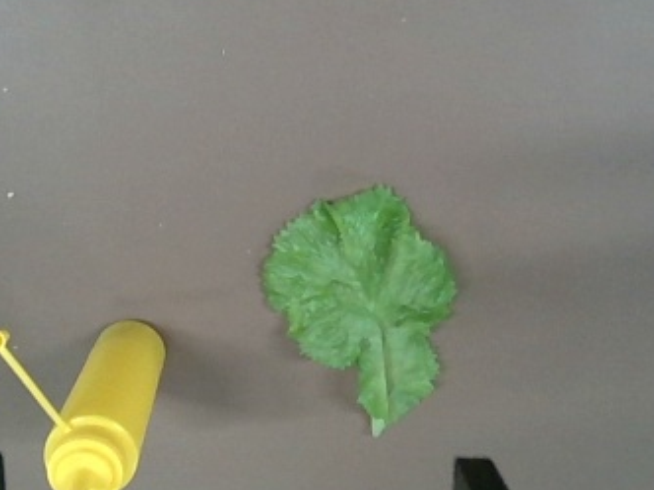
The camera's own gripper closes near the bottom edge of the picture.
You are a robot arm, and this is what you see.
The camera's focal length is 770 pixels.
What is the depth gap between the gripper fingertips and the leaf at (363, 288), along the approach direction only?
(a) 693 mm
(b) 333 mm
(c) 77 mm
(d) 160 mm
b
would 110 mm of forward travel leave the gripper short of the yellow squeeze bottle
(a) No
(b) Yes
b
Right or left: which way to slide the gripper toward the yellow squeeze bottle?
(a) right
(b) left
b
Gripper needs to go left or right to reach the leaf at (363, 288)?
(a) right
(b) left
a
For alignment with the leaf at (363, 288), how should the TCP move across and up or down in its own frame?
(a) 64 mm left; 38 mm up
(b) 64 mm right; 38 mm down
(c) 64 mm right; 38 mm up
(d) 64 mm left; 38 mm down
b
